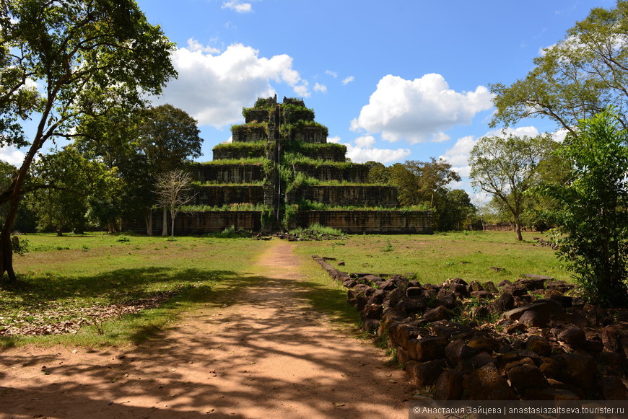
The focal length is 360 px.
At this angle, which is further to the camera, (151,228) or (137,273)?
(151,228)

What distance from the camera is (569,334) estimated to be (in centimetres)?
402

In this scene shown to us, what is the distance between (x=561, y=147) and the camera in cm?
601

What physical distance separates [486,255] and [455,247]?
5.55 meters

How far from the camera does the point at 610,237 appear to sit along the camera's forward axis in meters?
5.43

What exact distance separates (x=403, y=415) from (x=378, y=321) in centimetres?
250

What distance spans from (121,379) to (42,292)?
6482 mm

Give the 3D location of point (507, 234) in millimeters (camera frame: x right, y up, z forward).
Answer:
(22631, -2876, 42188)

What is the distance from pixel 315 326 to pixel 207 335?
1.79m

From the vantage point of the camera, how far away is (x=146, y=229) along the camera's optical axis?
111ft

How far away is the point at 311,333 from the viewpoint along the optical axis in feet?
19.0

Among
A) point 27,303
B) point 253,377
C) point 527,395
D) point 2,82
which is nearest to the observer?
point 527,395

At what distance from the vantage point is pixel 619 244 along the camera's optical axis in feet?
18.0

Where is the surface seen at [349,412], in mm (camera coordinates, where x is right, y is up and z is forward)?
(334, -1895, 3363)

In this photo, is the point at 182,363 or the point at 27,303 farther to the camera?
the point at 27,303

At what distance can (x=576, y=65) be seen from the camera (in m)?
15.4

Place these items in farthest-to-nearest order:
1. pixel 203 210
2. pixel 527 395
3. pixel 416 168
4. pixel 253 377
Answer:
1. pixel 416 168
2. pixel 203 210
3. pixel 253 377
4. pixel 527 395

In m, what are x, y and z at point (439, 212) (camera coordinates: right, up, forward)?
(16.24, -0.37, 46.41)

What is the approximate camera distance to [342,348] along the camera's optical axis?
5094 millimetres

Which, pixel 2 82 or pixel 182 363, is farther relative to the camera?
pixel 2 82

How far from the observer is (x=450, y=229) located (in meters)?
47.6

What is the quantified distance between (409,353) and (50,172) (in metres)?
11.9

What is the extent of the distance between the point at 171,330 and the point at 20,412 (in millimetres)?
2709
